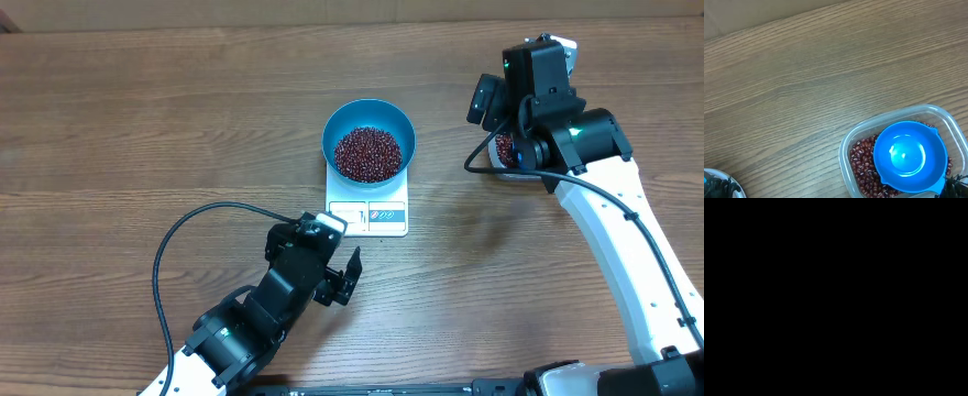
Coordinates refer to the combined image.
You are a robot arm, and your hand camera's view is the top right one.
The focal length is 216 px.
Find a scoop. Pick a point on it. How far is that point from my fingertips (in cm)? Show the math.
Where the fingertips would meet: at (837, 190), depth ≈ 9.5 cm
Scoop: at (909, 156), depth ≈ 29.0 cm
Ahead = object depth − fingertip depth = 29.0 − 9.5 = 19.5 cm
Right of the fingertips ≈ 9.7 cm
Down from the fingertips ≈ 2.5 cm
Total distance = √(ahead² + right² + down²) = √(19.5² + 9.7² + 2.5²) = 21.9 cm
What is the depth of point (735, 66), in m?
0.41
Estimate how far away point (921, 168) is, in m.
0.28
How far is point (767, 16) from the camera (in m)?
0.43
